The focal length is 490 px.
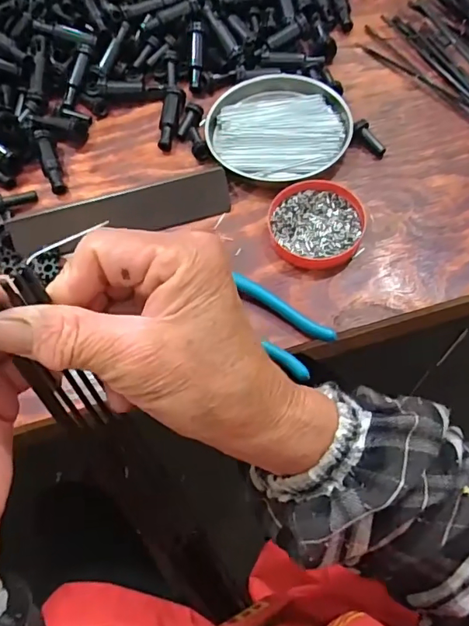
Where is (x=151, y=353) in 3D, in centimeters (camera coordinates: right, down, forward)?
(-3.1, 1.5, 18.2)

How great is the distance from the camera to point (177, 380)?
0.607 ft

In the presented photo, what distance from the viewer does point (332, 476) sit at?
0.220m

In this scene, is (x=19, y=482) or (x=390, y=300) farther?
(x=19, y=482)

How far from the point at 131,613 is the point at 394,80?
605 millimetres

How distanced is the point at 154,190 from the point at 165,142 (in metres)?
0.077

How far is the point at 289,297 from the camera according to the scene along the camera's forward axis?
400mm

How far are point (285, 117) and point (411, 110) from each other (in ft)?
0.413

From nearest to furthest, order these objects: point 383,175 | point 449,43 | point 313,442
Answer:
point 313,442, point 383,175, point 449,43

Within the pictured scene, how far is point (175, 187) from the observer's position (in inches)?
16.91

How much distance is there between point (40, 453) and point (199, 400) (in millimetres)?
454

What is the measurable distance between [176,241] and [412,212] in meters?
0.307

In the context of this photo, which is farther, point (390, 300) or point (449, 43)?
point (449, 43)

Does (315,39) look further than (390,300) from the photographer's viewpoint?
Yes

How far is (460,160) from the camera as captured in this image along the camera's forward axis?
458mm

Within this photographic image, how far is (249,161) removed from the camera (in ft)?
1.533

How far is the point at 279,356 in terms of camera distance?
364mm

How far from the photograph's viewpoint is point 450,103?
492 mm

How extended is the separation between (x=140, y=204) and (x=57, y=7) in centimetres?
28.6

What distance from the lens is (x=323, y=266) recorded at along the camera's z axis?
0.411 m

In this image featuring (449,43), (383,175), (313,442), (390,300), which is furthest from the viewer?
(449,43)

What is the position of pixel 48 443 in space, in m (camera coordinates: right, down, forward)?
(-0.216, 0.151, 0.575)

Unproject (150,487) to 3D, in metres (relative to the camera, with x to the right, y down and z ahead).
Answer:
(-0.098, 0.203, 0.575)
